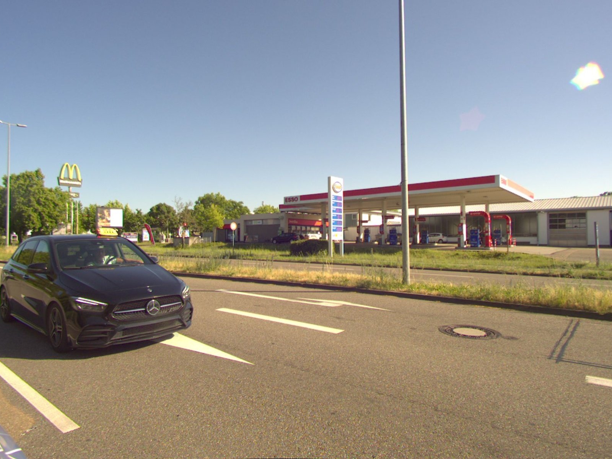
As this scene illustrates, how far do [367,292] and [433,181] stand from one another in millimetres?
27328

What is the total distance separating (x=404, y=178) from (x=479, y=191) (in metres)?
28.8

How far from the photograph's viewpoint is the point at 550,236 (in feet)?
162

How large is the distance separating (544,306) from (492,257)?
22.5 m

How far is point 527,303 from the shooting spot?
7.55 metres

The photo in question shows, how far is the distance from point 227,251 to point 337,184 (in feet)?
48.8

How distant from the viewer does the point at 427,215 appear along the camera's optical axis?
58.4 m

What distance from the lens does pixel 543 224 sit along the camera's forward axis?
4975 centimetres

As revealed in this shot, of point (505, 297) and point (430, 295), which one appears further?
point (430, 295)

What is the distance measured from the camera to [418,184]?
1395 inches

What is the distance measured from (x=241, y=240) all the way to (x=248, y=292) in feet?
165

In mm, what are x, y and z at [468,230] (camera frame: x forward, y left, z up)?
(36260, -15025, -107)

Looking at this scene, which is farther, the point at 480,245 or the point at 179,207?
the point at 179,207

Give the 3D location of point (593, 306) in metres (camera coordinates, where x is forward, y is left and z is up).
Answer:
(7.07, -5.08, -1.32)

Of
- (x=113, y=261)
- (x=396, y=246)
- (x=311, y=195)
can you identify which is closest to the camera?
(x=113, y=261)

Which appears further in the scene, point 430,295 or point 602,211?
point 602,211

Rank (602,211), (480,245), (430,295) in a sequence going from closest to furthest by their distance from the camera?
(430,295), (480,245), (602,211)

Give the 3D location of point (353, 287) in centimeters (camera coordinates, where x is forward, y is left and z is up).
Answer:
(984, -120, -145)

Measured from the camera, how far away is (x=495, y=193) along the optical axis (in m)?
36.9

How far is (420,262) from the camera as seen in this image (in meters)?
26.1

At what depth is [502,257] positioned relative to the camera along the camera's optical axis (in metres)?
27.6

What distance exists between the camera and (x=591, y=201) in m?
51.0

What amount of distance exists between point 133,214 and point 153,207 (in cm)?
500
